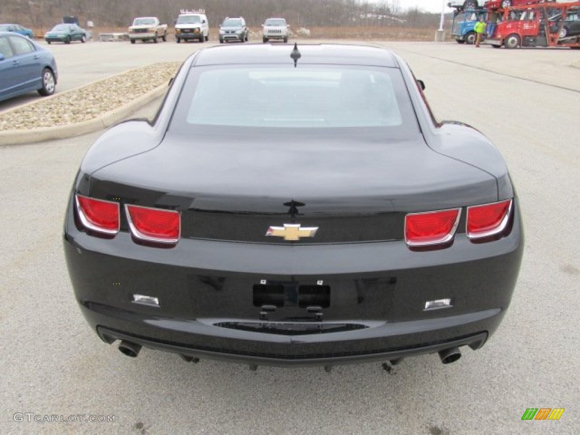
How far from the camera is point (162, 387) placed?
2.46 meters

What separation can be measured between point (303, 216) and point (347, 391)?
42.1 inches

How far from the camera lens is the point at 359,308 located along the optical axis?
1942 millimetres

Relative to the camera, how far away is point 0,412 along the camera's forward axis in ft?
7.50

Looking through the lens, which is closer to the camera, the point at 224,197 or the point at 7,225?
the point at 224,197

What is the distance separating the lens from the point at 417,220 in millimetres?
1912

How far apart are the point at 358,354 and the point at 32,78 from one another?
11074 mm

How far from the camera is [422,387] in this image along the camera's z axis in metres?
2.47

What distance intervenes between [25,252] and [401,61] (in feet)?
10.5

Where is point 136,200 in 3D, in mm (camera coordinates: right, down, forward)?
(-609, -66, 1944)

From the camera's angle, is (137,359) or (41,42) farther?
(41,42)

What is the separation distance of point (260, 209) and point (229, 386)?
109 centimetres

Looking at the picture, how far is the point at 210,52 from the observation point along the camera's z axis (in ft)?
10.8

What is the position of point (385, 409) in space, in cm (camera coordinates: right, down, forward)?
(45, 91, 232)

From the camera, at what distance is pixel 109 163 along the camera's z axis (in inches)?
84.3

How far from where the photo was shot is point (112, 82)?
12.7 metres

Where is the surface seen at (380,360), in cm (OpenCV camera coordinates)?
(37, 59, 202)

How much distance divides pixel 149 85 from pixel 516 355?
11.4 metres

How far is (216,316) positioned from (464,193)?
111 centimetres

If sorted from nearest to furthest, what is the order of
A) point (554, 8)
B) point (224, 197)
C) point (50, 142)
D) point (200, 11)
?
point (224, 197) < point (50, 142) < point (554, 8) < point (200, 11)

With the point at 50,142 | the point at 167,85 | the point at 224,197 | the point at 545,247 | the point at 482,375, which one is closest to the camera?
the point at 224,197

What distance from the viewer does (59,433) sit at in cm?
217

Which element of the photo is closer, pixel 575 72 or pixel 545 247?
pixel 545 247
